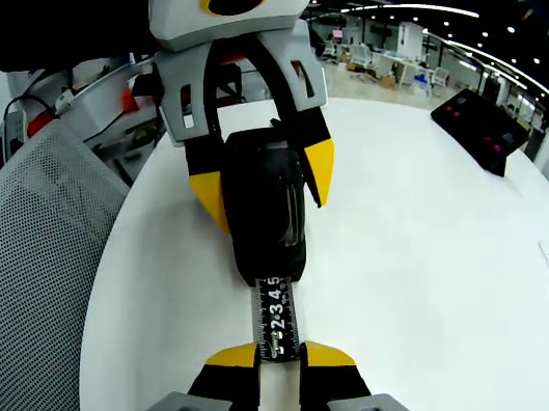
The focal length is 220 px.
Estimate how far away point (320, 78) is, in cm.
10.7
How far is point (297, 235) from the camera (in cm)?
12.7
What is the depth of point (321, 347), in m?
0.094
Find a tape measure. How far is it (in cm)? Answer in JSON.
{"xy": [276, 329], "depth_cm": 11.9}
